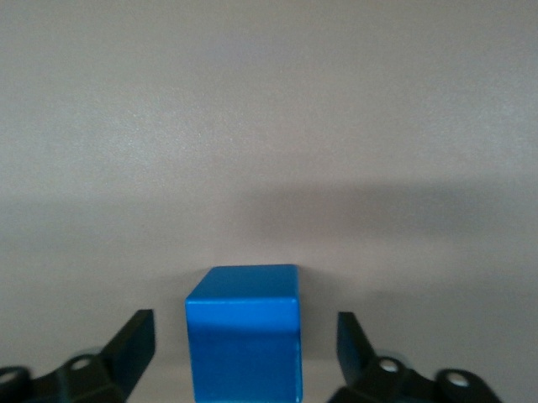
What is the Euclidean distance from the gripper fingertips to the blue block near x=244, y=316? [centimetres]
2.9 centimetres
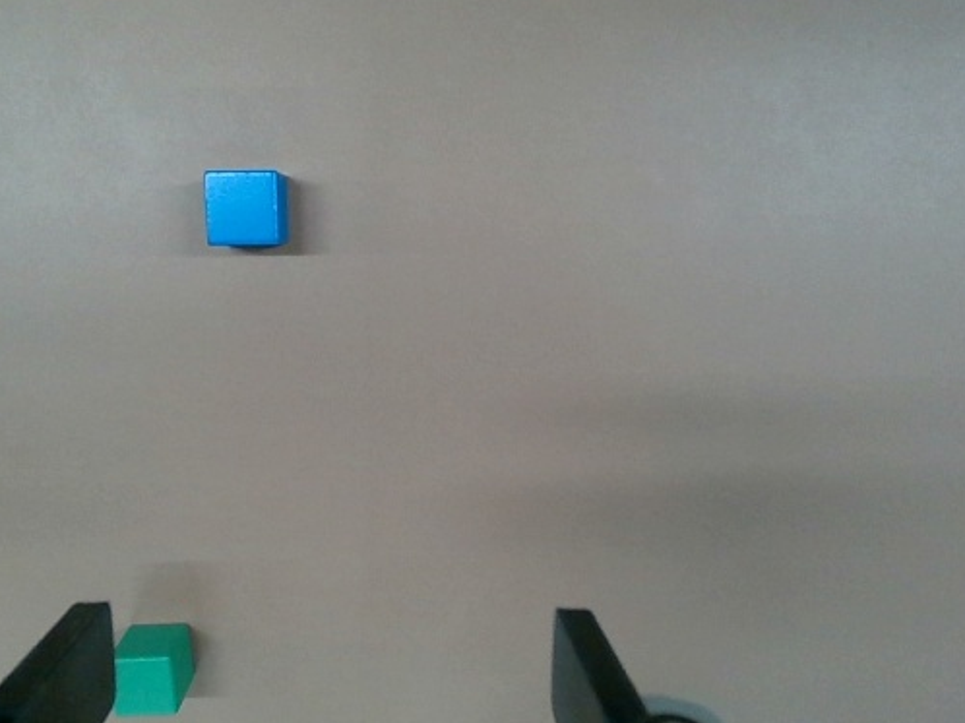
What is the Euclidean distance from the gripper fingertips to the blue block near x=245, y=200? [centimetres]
39.1 centimetres
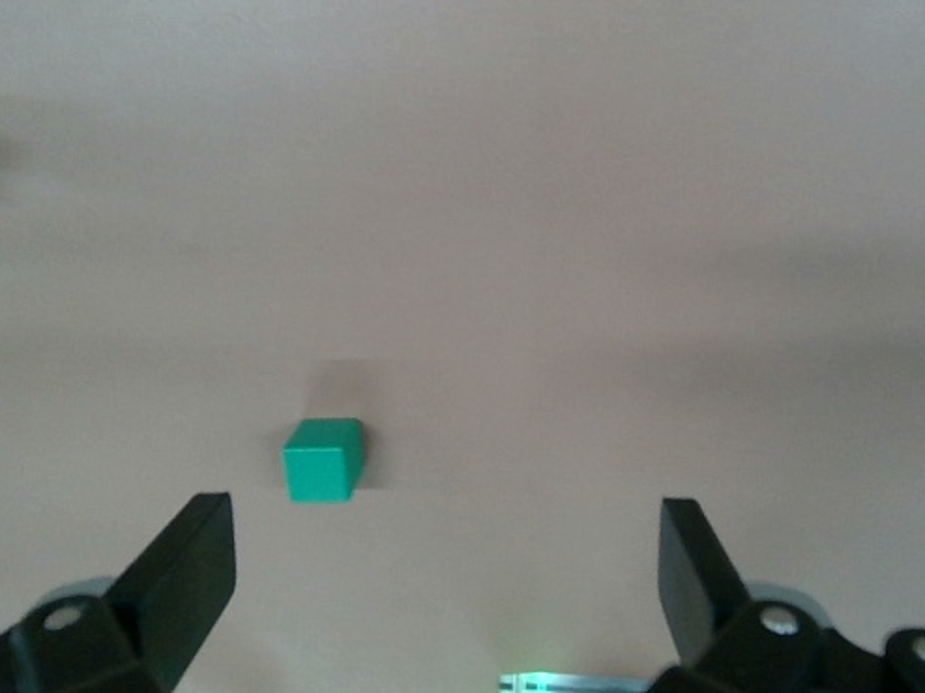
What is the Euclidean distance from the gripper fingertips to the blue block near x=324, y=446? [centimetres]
44.2 centimetres
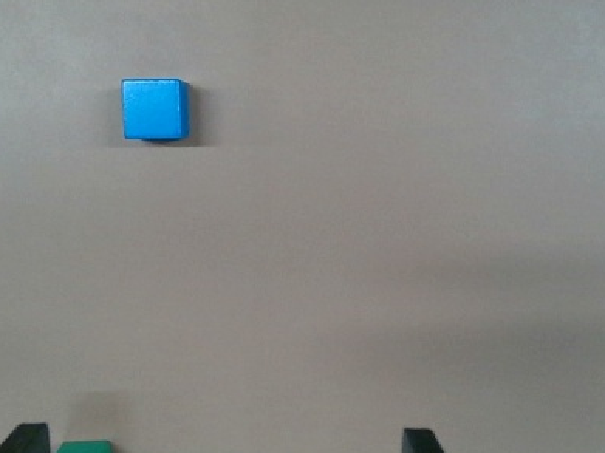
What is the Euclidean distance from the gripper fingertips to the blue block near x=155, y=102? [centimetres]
39.1 centimetres
